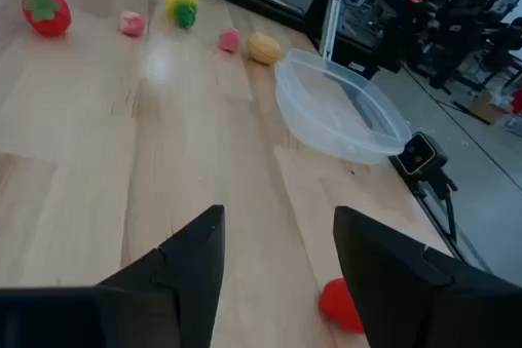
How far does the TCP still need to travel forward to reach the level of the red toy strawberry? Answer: 9.2 in
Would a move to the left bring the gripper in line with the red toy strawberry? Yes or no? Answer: yes
